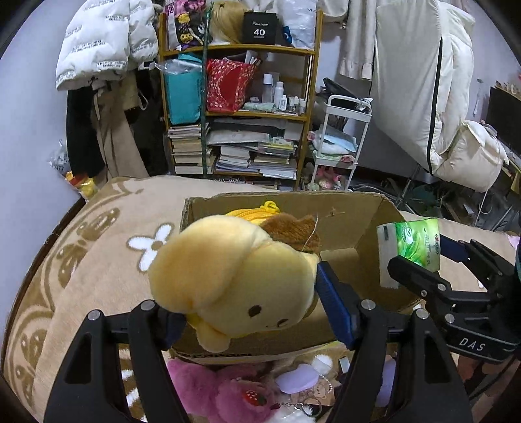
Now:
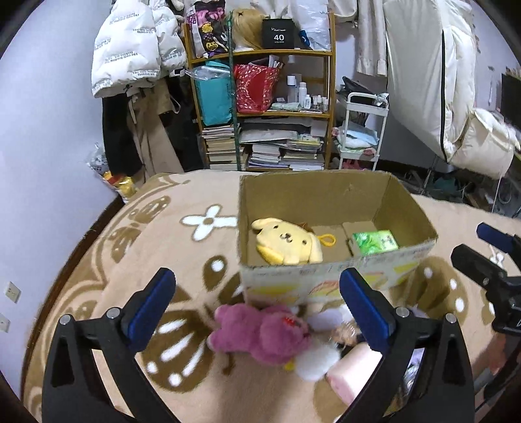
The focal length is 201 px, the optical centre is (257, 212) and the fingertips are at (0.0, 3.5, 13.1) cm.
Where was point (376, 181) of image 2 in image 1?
[364, 205]
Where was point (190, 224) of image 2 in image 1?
[137, 248]
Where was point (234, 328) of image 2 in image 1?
[186, 394]
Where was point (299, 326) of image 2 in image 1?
[263, 403]
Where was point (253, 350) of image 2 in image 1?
[211, 416]
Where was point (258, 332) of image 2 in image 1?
[215, 400]
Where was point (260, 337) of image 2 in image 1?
[217, 406]
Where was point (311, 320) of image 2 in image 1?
[280, 380]
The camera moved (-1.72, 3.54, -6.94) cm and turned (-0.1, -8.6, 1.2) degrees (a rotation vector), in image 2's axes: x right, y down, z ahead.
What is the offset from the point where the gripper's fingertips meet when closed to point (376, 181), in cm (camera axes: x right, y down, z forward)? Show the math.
Match in image 1: (364, 205)
Lens distortion: too large to triangulate
Estimated depth ≈ 28.2 cm
Right of the camera ≈ 19.1 cm
Down from the camera ≈ -5.0 cm
From the fingertips = (right, down, depth) - fingertips = (19.1, -5.0, 28.2) - (0.0, 3.5, 13.1) = (19.1, -8.5, 15.1) cm
Would the fingertips close on that exact spot? no
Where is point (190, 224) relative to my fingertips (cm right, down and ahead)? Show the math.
Match in image 1: (137, 248)
Lens distortion: too large to triangulate
Estimated depth ≈ 36.3 cm
Right of the camera ≈ -12.6 cm
Down from the camera ≈ 2.2 cm
From the fingertips = (right, down, depth) - fingertips = (-12.6, 2.2, 36.3) - (0.0, 3.5, 13.1) = (-12.6, -1.3, 23.2) cm
Would the fingertips close on that exact spot? no
